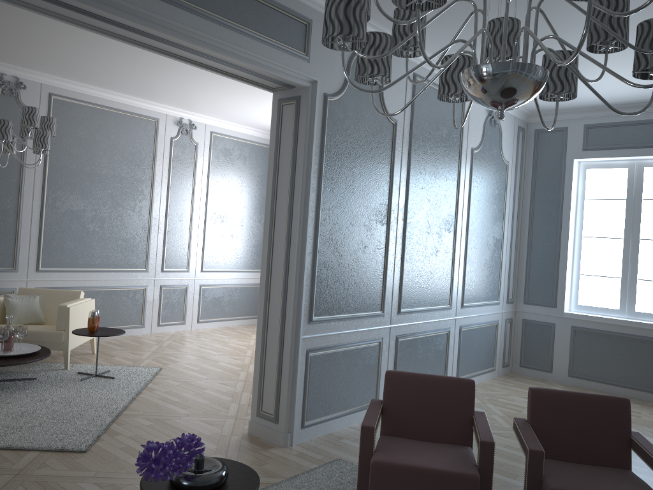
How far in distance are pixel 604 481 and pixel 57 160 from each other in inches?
221

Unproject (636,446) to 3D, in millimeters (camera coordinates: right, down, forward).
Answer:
(1386, 945, 2532)

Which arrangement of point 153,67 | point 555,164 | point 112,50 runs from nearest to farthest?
point 112,50 → point 153,67 → point 555,164

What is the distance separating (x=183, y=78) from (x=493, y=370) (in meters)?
4.19

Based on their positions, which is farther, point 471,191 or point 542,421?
point 471,191

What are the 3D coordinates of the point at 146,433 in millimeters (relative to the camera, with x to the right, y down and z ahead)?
(-1109, 1225, 3494)

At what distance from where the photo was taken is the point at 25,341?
15.9ft

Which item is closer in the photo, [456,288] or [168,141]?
[456,288]

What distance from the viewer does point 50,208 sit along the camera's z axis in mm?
5852

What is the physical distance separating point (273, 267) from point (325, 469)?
4.02 feet

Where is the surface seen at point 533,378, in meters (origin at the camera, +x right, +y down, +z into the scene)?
(2.13, 1.47, 5.81)

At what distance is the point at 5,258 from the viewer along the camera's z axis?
219 inches

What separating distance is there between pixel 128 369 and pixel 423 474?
343 cm

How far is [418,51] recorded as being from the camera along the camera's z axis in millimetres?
1925

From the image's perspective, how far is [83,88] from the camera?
6045 millimetres

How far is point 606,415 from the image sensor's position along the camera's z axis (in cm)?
262

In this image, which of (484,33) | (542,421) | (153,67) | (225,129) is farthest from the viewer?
(225,129)

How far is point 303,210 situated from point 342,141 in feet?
1.87

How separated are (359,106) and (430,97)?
0.94 meters

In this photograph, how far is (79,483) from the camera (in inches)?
108

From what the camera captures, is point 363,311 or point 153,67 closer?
point 363,311

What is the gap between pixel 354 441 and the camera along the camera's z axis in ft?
11.8

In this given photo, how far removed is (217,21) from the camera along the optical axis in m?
2.87
